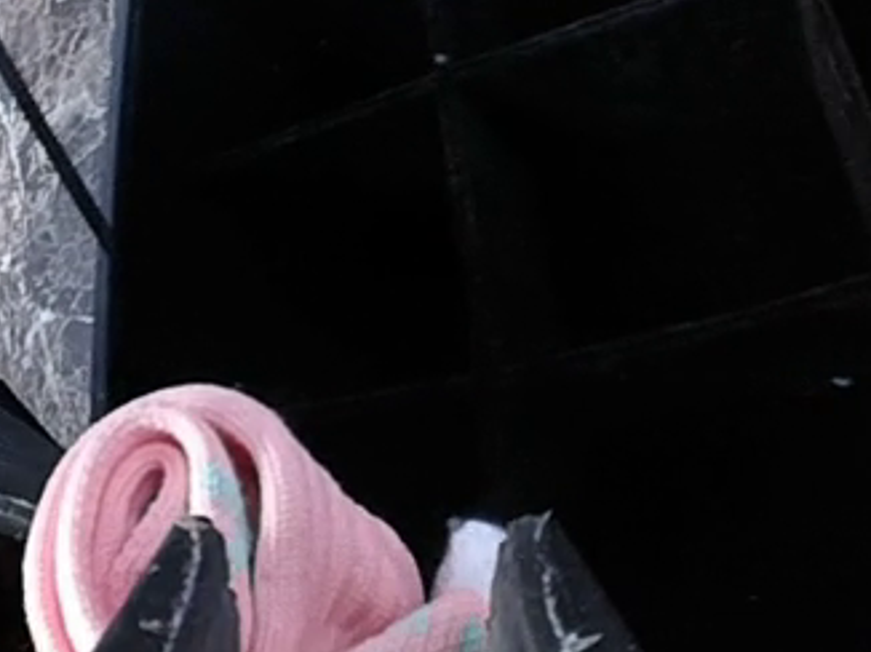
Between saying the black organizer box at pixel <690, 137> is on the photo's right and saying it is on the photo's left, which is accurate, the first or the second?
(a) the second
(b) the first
b
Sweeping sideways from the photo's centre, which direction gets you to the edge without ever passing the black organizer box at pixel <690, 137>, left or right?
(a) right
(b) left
b
